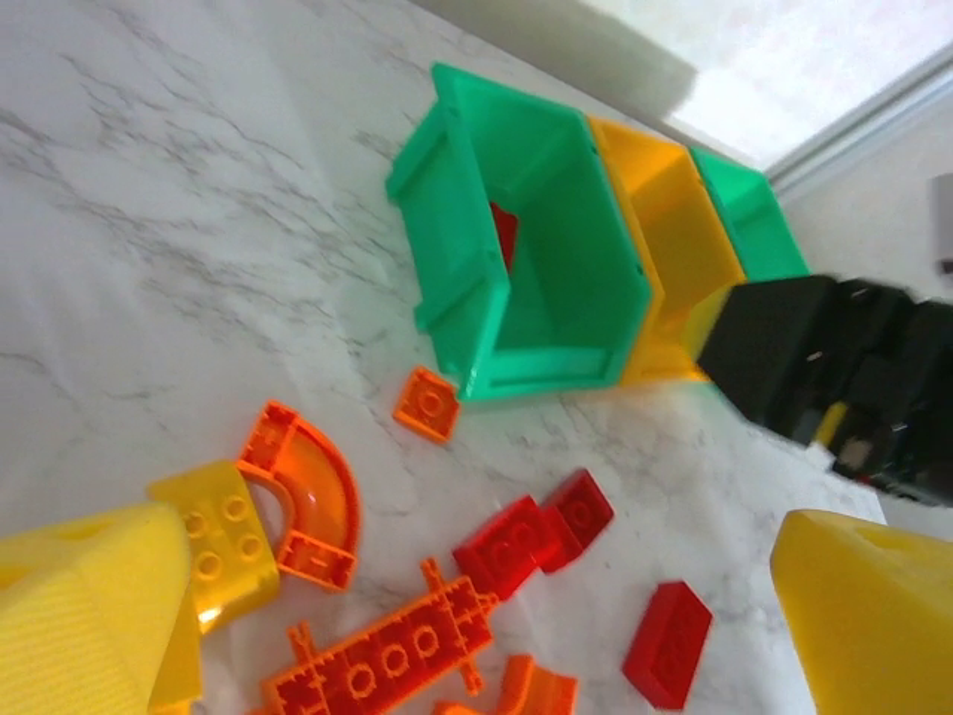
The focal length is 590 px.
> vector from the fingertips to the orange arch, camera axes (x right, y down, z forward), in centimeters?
(-7.6, 2.7, 16.3)
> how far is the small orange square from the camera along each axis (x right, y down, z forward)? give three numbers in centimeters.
(-2.5, 2.7, 31.4)
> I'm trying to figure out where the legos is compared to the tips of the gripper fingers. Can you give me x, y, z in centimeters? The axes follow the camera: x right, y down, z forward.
(-3.1, 9.3, 15.2)
